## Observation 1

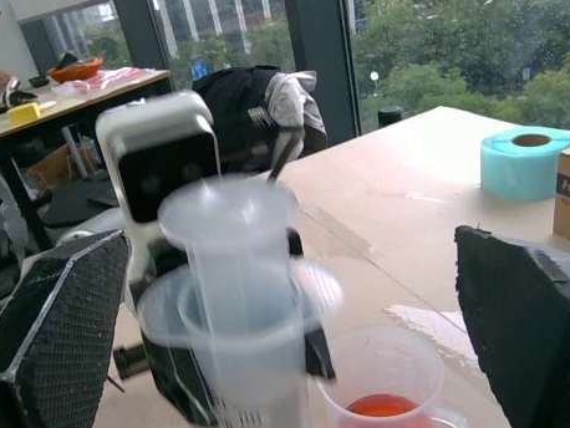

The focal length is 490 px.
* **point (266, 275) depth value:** 14.3cm
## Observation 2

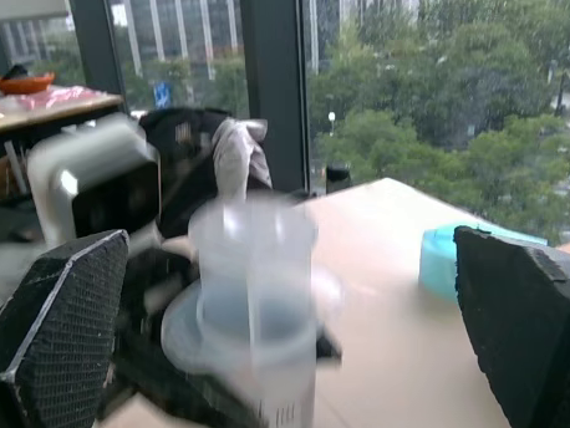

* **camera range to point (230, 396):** 16.0cm
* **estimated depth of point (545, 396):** 7.7cm
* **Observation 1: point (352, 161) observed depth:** 78.3cm
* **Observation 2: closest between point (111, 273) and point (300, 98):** point (111, 273)
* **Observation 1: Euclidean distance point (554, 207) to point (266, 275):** 49.9cm
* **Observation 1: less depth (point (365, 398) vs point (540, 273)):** point (540, 273)
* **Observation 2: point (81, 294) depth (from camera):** 7.7cm
